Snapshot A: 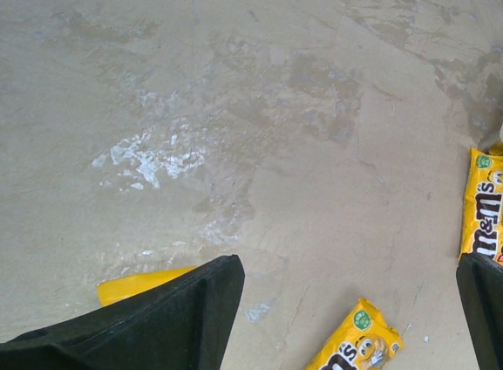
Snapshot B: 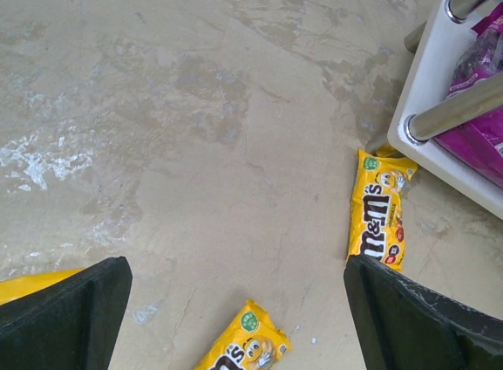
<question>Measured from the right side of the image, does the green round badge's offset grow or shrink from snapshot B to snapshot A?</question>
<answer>Shrink.</answer>
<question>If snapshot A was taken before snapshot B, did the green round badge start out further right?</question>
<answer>Yes.</answer>
